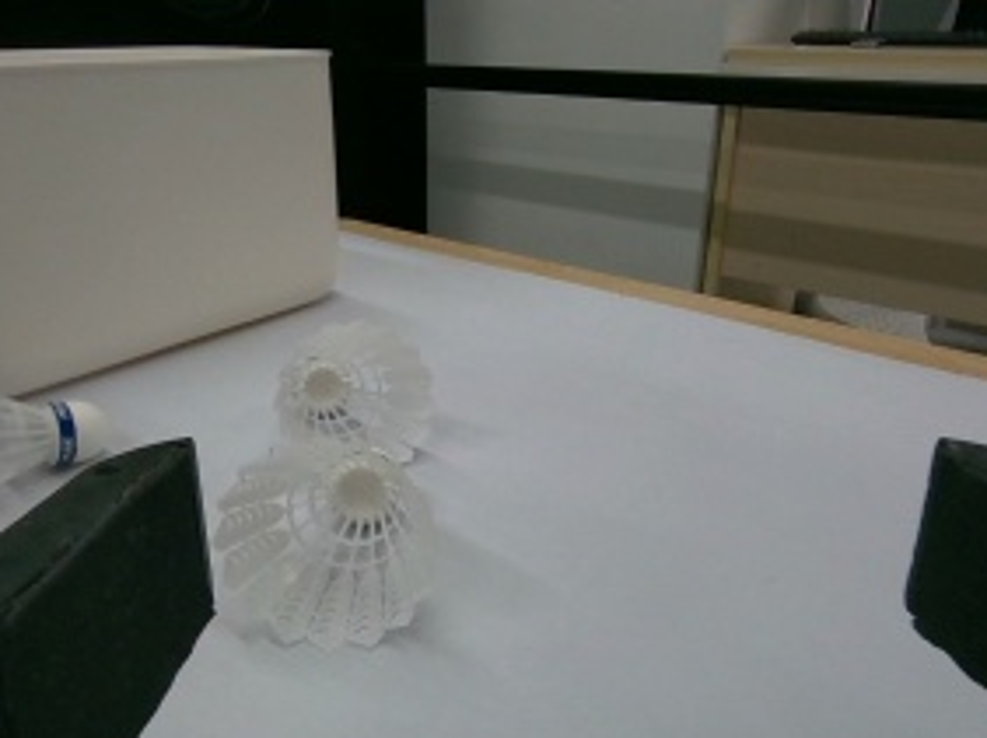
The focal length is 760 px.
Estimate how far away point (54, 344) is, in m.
0.365
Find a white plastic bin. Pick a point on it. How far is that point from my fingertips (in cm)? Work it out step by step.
Where the fingertips would meet: at (549, 463), depth ~ 11.2 cm
White plastic bin: at (64, 201), depth ~ 34.3 cm
Ahead = object depth - fingertip depth = 34.3 - 11.2 = 23.1 cm
Right of the fingertips ~ -20.1 cm
Down from the fingertips ~ -10.5 cm
Straight-line distance = sqrt(ahead**2 + right**2 + down**2) = sqrt(23.1**2 + (-20.1)**2 + (-10.5)**2) = 32.4 cm
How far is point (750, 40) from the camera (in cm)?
140.2
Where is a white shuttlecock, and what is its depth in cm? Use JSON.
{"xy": [302, 561], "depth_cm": 25.1}
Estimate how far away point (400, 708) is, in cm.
20.1
